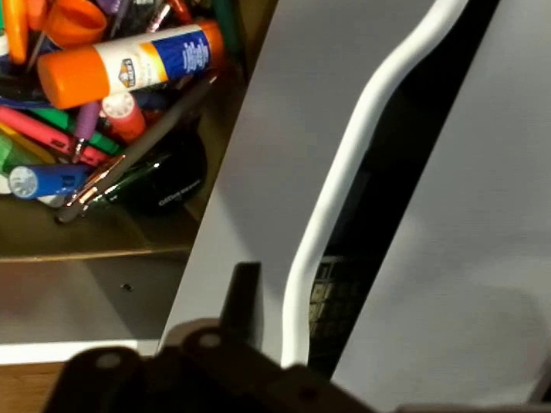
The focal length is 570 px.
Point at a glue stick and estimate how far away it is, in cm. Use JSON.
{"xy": [86, 72], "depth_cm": 28.3}
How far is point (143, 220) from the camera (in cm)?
37.0
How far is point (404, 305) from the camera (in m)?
0.24
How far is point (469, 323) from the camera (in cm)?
21.7
